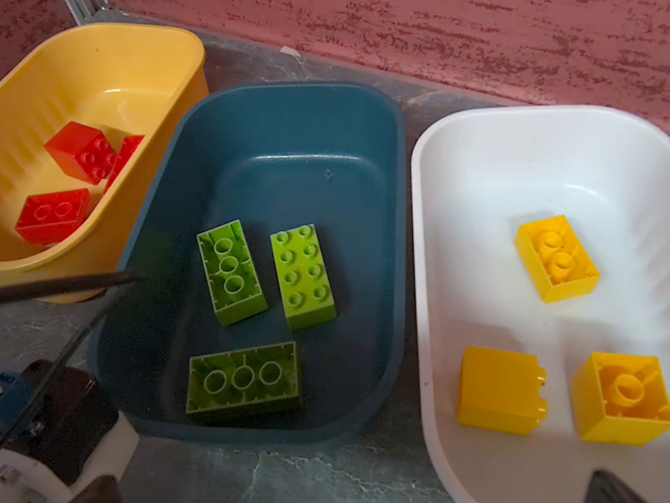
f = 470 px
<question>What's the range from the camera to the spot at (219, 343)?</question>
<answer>12 in</answer>
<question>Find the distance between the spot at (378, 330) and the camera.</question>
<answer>12 in</answer>
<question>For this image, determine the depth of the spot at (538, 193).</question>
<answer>14 in</answer>
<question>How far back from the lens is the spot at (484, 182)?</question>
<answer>14 in</answer>
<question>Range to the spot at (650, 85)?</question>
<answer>15 in</answer>
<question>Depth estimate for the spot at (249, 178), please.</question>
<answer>15 in</answer>
